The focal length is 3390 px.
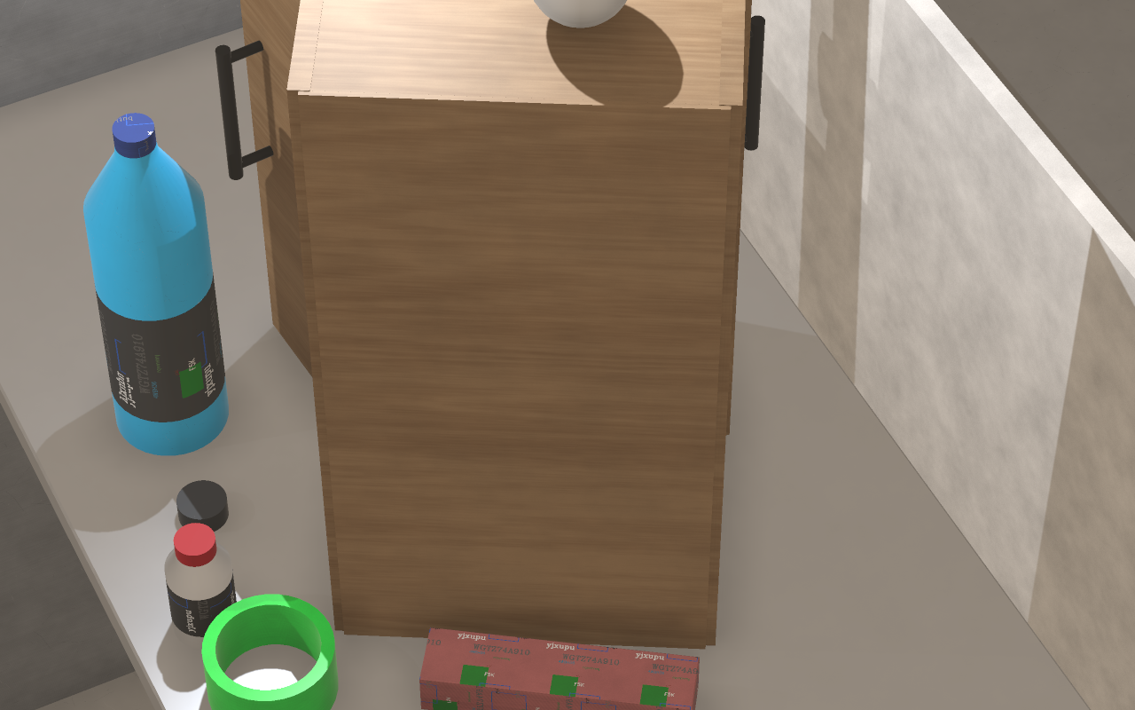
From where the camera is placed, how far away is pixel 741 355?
2677 mm

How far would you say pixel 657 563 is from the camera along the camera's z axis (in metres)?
2.412

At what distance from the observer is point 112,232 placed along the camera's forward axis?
7.991 ft

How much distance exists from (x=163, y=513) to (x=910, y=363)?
712 millimetres

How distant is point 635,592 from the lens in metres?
2.439

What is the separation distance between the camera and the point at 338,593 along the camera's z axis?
2464 mm

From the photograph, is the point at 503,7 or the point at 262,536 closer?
the point at 503,7

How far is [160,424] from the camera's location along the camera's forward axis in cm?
258.2

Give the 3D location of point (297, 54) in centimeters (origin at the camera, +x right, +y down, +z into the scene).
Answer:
(-16.8, -18.7, 210.5)

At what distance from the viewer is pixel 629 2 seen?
2137 millimetres

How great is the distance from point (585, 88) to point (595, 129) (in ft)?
0.086

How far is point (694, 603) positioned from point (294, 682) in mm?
293

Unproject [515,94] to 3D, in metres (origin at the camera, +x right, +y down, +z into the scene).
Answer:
(-0.032, -0.160, 2.082)

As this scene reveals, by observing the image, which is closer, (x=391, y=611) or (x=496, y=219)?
(x=496, y=219)

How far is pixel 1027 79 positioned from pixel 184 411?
1.757 m

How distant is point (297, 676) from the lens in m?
2.470

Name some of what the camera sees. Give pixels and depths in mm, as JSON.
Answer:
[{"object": "box", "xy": [550, 675], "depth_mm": 2424}, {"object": "bottle", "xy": [156, 295], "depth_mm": 2474}]
